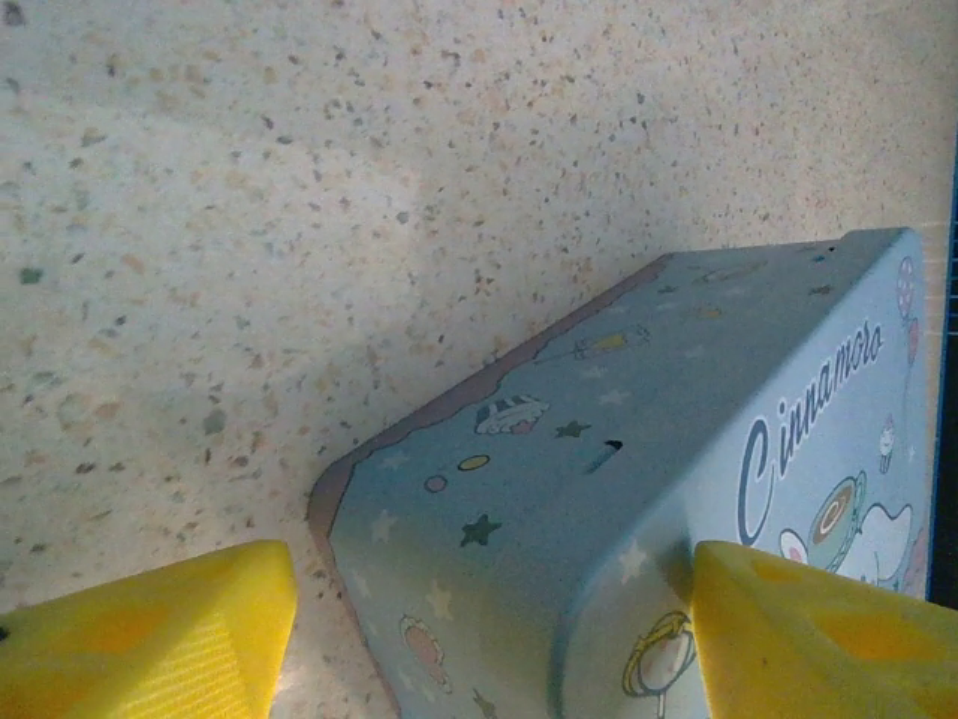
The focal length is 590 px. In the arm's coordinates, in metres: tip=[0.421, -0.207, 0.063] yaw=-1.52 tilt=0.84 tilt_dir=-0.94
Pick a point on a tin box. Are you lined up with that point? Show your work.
Tin box: at (599, 495)
Going straight down, the gripper lands at: (486, 572)
Gap right in the image ≈ 0.013 m
Gap up in the image ≈ 0.013 m
Image right, in the arm's axes = (cos(yaw), sin(yaw)) = (cos(-1.52), sin(-1.52)) = (0.051, -0.999)
Image up, in the arm's axes = (-sin(yaw), cos(yaw)) = (0.999, 0.051)
Move = gap right * image right + gap up * image up = 0.013 * (0.051, -0.999) + 0.013 * (0.999, 0.051) = (0.014, -0.012) m
Target = tip + move = (0.421, -0.207) + (0.014, -0.012) = (0.435, -0.219) m
Distance to move = sqrt(0.014^2 + (-0.012)^2) = 0.018 m
Lined up (within 0.02 m)? 0.018 < 0.02, so yes
